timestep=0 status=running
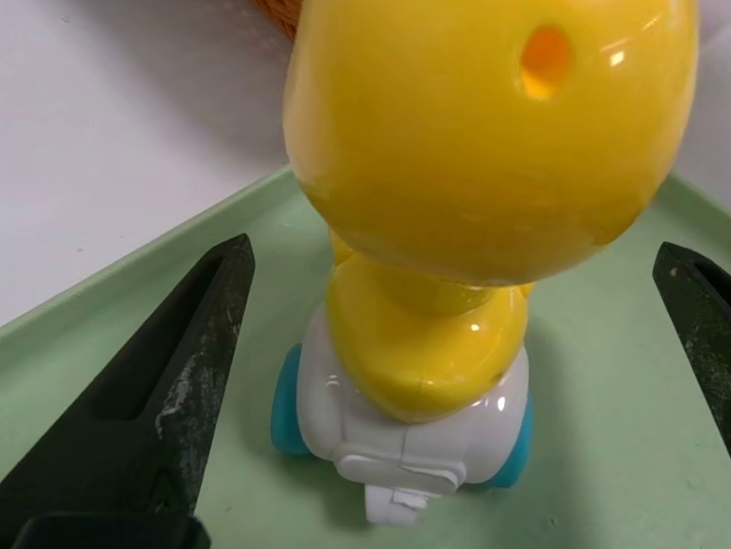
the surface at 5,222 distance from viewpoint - 0.17 m
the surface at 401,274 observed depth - 0.09 m
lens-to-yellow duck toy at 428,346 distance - 0.09 m
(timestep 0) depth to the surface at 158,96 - 0.21 m
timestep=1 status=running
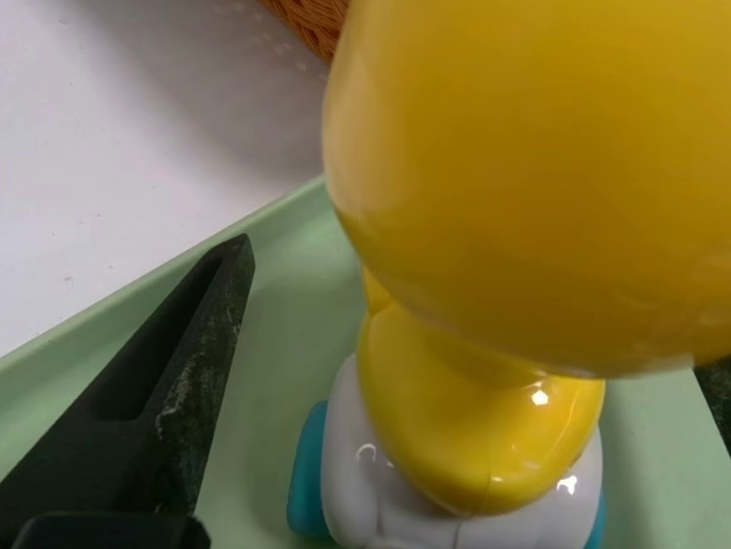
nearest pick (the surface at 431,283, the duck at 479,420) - the surface at 431,283
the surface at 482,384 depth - 0.08 m
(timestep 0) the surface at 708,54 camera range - 0.24 m
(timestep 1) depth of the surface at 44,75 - 0.20 m
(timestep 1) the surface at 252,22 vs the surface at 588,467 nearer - the surface at 588,467
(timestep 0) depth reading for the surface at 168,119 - 0.20 m
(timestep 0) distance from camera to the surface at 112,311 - 0.15 m
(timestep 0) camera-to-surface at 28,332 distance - 0.14 m
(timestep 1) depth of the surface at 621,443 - 0.12 m
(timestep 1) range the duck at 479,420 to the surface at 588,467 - 0.03 m
